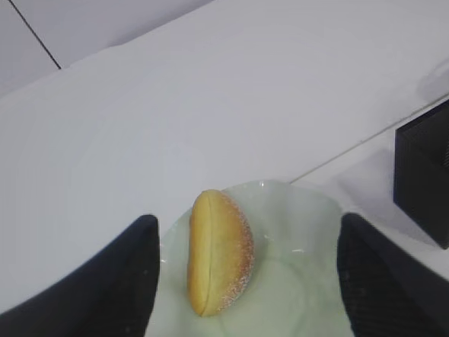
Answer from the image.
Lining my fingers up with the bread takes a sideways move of 2.5 centimeters left.
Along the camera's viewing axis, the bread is 34.6 centimeters out.
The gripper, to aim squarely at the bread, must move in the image down.
